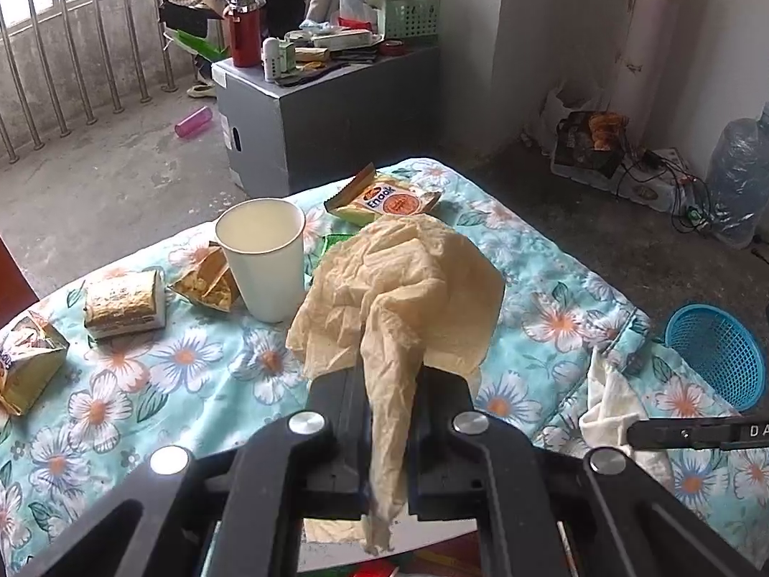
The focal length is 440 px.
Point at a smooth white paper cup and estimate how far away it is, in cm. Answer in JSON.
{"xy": [261, 259], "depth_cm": 30.8}
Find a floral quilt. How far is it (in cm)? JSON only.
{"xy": [158, 378], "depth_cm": 30.2}
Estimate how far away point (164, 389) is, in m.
0.297
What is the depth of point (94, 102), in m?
1.713
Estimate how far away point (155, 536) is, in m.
0.043
